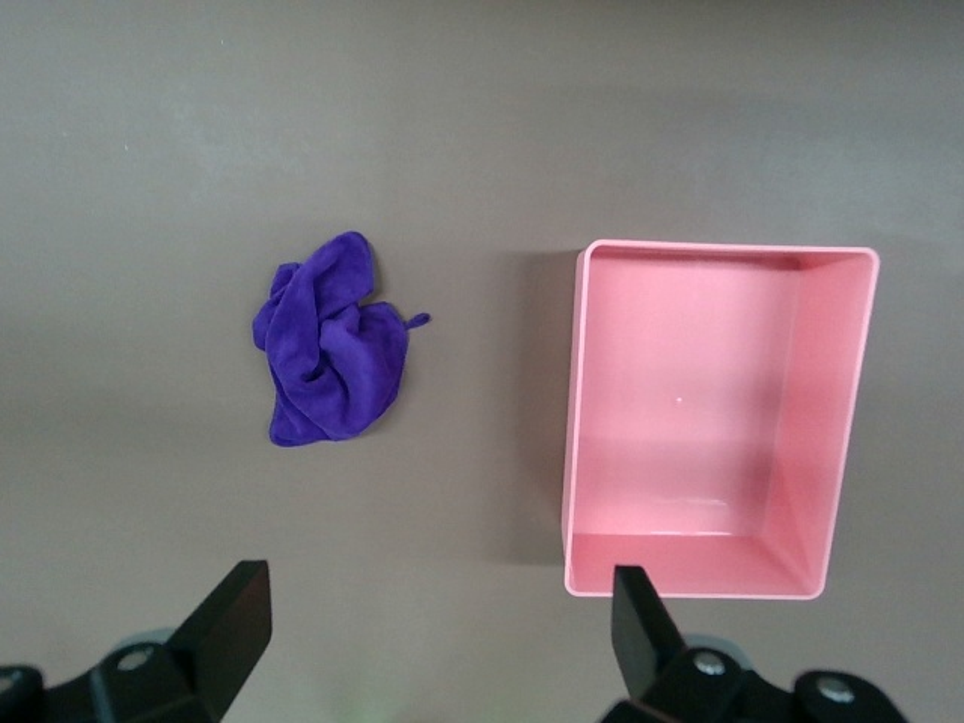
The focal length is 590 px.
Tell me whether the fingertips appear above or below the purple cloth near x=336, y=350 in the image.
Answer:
below
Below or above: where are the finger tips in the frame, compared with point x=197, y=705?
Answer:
above
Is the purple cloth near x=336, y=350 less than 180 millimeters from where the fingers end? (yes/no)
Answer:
no
